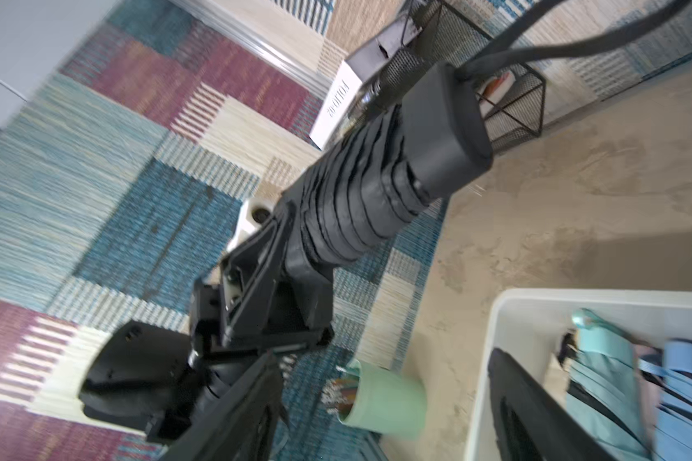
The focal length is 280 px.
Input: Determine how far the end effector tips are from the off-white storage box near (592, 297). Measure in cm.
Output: Roughly 25.1 cm.
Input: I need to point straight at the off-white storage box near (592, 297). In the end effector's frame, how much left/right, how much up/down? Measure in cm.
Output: 19.1 cm to the right; 9.2 cm down.
